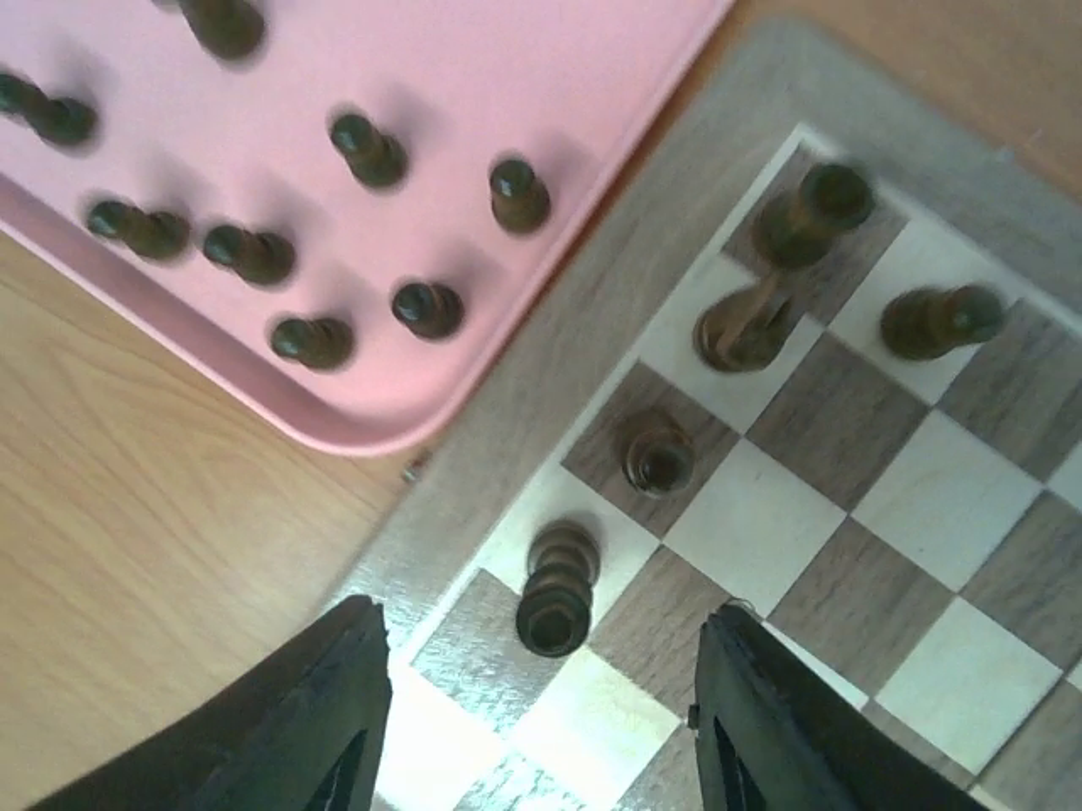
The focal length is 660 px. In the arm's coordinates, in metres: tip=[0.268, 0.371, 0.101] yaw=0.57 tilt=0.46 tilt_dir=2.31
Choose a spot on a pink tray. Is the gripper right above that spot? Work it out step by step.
Pink tray: at (562, 83)
Where the gripper would land: (556, 609)
Error right in the image ≈ -0.005 m
Error up in the image ≈ 0.118 m
Image right, in the arm's axes = (cos(yaw), sin(yaw)) = (cos(0.57), sin(0.57)) = (0.842, 0.540)
Image up, in the arm's axes = (-sin(yaw), cos(yaw)) = (-0.540, 0.842)
Move = error right × image right + error up × image up = -0.005 × (0.842, 0.540) + 0.118 × (-0.540, 0.842) = (-0.068, 0.097) m
Goal = tip + move = (0.268, 0.371) + (-0.068, 0.097) = (0.200, 0.468) m
Distance to move = √((-0.068)² + 0.097²) = 0.118 m
Lined up (within 0.02 m)? 0.118 ≥ 0.02, so no
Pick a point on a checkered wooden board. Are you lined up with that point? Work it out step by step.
Checkered wooden board: at (888, 502)
Where the gripper would land: (556, 609)
Error right in the image ≈ 0.071 m
Error up in the image ≈ 0.013 m
Image right, in the arm's axes = (cos(yaw), sin(yaw)) = (cos(0.57), sin(0.57)) = (0.842, 0.540)
Image up, in the arm's axes = (-sin(yaw), cos(yaw)) = (-0.540, 0.842)
Move = error right × image right + error up × image up = 0.071 × (0.842, 0.540) + 0.013 × (-0.540, 0.842) = (0.053, 0.049) m
Goal = tip + move = (0.268, 0.371) + (0.053, 0.049) = (0.321, 0.420) m
Distance to move = √(0.053² + 0.049²) = 0.072 m
Lined up (within 0.02 m)? 0.072 ≥ 0.02, so no
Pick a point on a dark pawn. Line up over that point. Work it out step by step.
Dark pawn: at (925, 321)
Where the gripper would land: (556, 609)
Error right in the image ≈ 0.071 m
Error up in the image ≈ 0.051 m
Image right, in the arm's axes = (cos(yaw), sin(yaw)) = (cos(0.57), sin(0.57)) = (0.842, 0.540)
Image up, in the arm's axes = (-sin(yaw), cos(yaw)) = (-0.540, 0.842)
Move = error right × image right + error up × image up = 0.071 × (0.842, 0.540) + 0.051 × (-0.540, 0.842) = (0.032, 0.081) m
Goal = tip + move = (0.268, 0.371) + (0.032, 0.081) = (0.300, 0.452) m
Distance to move = √(0.032² + 0.081²) = 0.087 m
Already lined up (within 0.02 m)? 0.087 ≥ 0.02, so no
